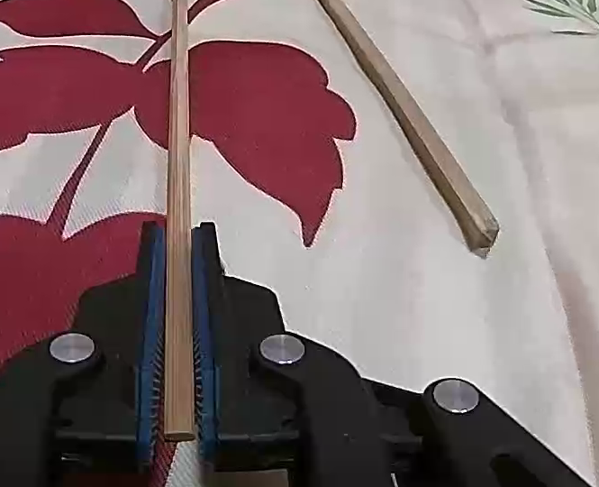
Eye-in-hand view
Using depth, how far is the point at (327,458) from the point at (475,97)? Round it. 16 cm.
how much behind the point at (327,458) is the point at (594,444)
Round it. 5 cm.
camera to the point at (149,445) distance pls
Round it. 7 cm.
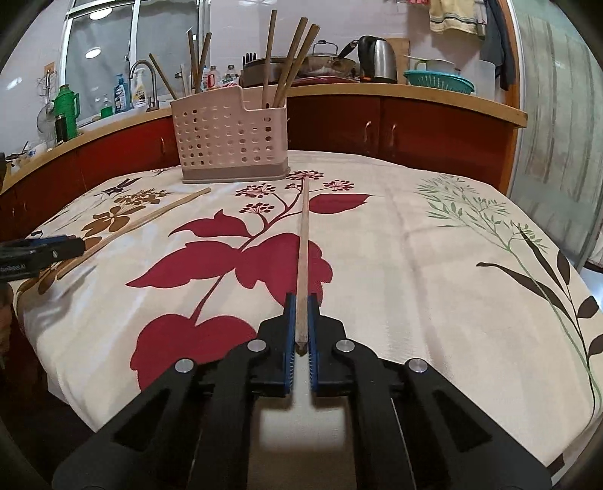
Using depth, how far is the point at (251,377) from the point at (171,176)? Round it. 47 cm.
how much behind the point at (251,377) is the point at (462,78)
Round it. 46 cm.
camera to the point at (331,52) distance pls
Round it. 76 cm.
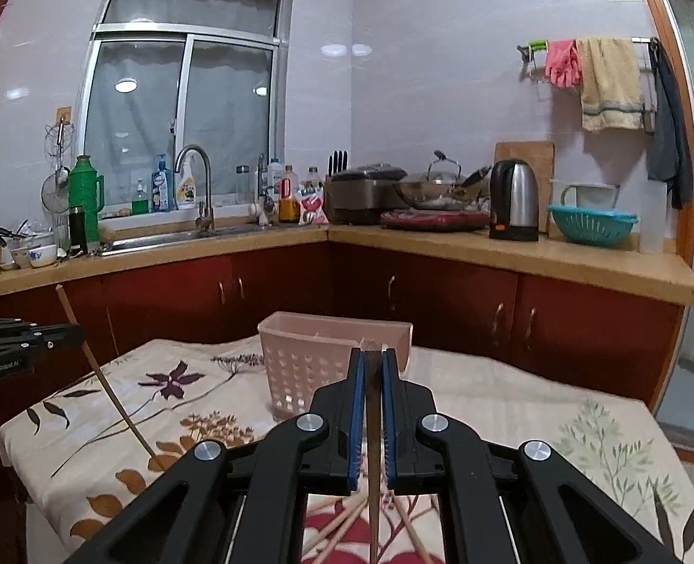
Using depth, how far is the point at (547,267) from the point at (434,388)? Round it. 34 cm.
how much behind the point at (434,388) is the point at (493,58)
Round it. 54 cm.
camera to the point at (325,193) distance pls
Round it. 146 cm.
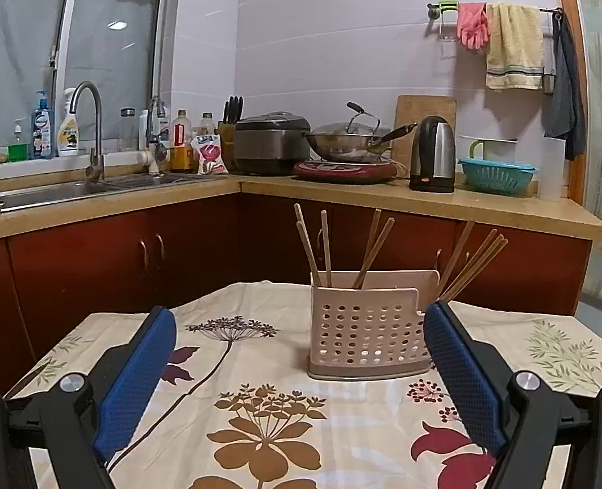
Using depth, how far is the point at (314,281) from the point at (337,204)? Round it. 57 cm.
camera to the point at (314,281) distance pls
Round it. 46 cm.
